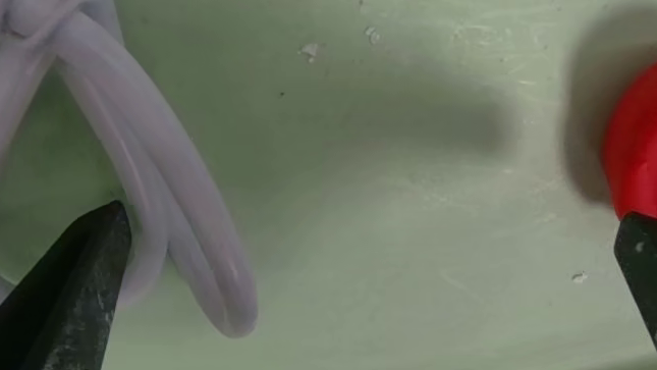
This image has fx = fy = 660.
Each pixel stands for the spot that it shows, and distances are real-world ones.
**Question:** Between the spot at pixel 605,260 and the spot at pixel 457,193, how far is it? Tell me briefly.
**Answer:** About 4.7 cm.

**Question:** Can you measure the spot at pixel 589,224 to the spot at pixel 379,220? Tell me briefly.
**Answer:** It comes to 5.4 cm.

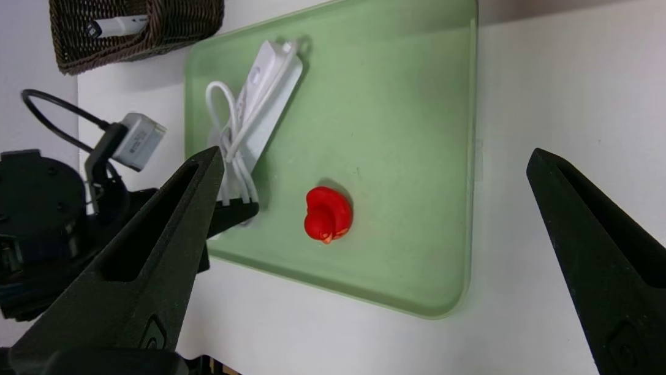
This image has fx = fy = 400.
**Question:** Between the spot at pixel 261,364 and the spot at pixel 285,320, how far is it? Tell me briefly.
**Answer:** About 7.6 cm.

**Question:** Can you measure the spot at pixel 622,92 to the spot at pixel 244,340? Tell me briefly.
**Answer:** It comes to 44.6 cm.

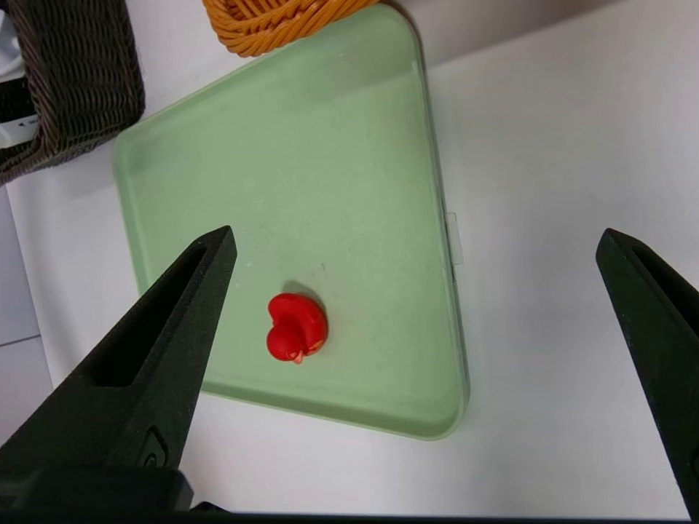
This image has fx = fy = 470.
**Question:** Between the spot at pixel 373,136 and the spot at pixel 673,194, how far is it? Tell me briefly.
**Answer:** About 16.8 cm.

**Question:** Can you measure the spot at pixel 359,196 to the spot at pixel 363,181? Tell me briefly.
**Answer:** It comes to 1.1 cm.

